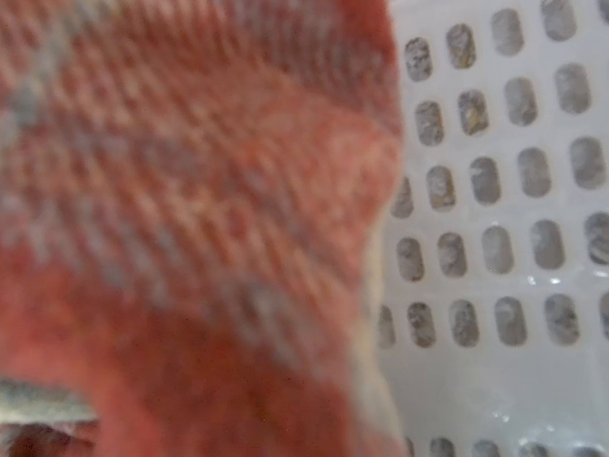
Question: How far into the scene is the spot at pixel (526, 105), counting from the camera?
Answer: 99mm

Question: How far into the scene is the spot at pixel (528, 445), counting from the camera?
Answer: 106mm

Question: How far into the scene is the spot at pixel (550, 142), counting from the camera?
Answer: 99mm

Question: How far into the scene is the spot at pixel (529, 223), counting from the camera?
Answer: 101mm

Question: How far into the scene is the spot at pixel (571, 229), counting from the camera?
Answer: 100mm

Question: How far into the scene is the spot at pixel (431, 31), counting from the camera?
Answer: 100mm

